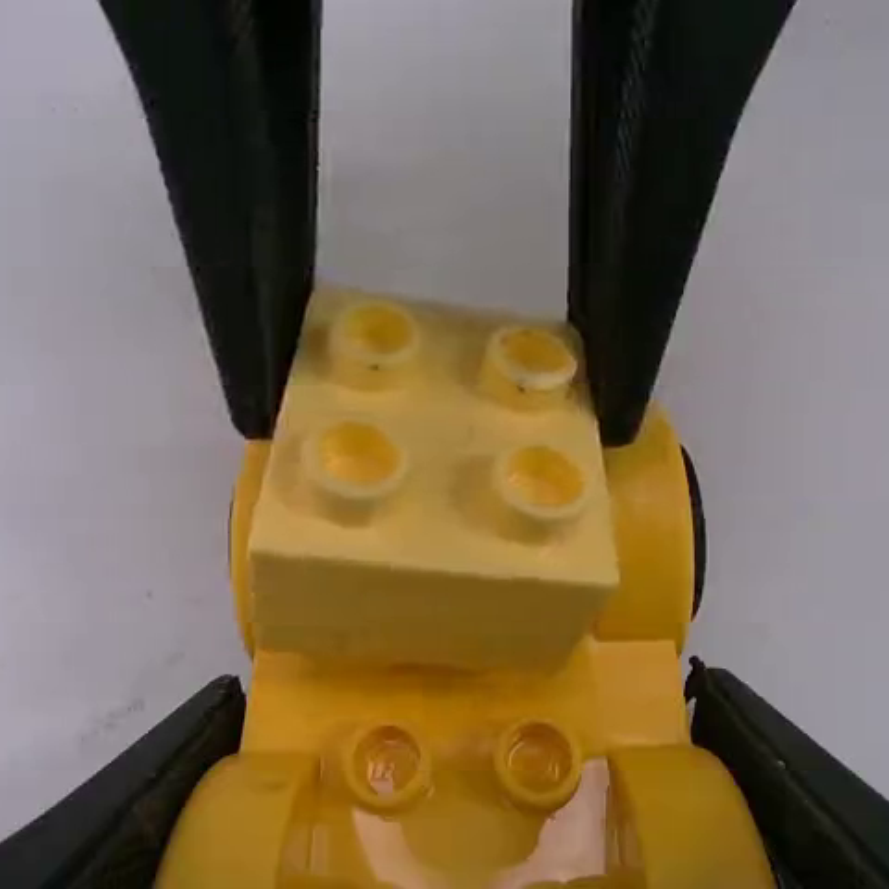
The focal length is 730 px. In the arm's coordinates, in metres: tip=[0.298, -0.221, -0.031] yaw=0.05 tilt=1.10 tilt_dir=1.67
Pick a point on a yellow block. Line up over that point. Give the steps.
Yellow block: pixel (434, 523)
Going straight down, the gripper lands at: (471, 714)
Gap right in the picture ≈ 0.000 m
Gap up in the picture ≈ 0.006 m
Picture right, in the arm's axes = (cos(yaw), sin(yaw)) = (cos(0.05), sin(0.05)) = (0.999, 0.050)
Picture up, in the arm's axes = (-sin(yaw), cos(yaw)) = (-0.050, 0.999)
Move = gap right × picture right + gap up × picture up = 0.000 × (0.999, 0.050) + 0.006 × (-0.050, 0.999) = (0.000, 0.006) m
New position = tip + move = (0.298, -0.221) + (0.000, 0.006) = (0.298, -0.215) m
Distance to move = √(0.000² + 0.006²) = 0.006 m
Lined up already (within 0.02 m)? 0.006 < 0.02, so yes
